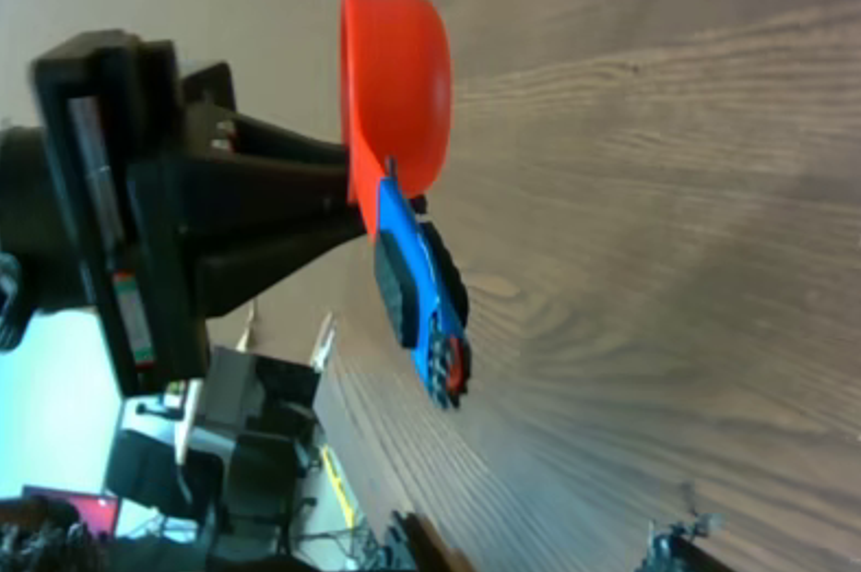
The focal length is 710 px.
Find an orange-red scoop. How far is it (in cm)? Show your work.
Location: (396, 70)
Endpoints: (341, 110), (449, 110)
Apparent size = 449 - 341 = 108 px
Real size ~ 2.9 cm
Distance from the camera = focal length * real size / apparent size = 710 * 2.9 / 108 = 19.1 cm
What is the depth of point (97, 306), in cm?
19.7
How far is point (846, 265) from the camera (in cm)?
26.4
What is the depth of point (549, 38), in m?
0.534
